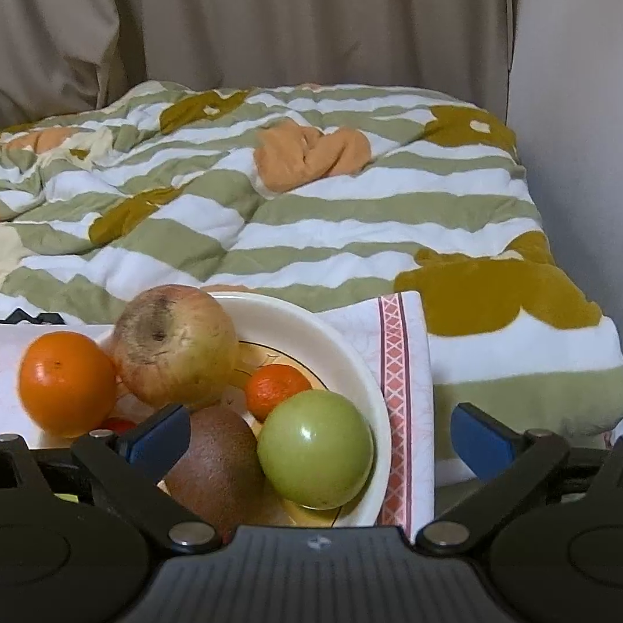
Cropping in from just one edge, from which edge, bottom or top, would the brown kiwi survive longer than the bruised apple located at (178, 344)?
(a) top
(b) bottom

a

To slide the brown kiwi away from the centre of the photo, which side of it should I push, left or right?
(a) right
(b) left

a

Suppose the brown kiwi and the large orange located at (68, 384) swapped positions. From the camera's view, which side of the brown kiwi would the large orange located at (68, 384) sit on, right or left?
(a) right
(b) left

a

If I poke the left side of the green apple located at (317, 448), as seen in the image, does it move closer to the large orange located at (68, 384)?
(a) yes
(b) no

b

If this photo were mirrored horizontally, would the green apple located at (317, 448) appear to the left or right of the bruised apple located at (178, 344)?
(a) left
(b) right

a

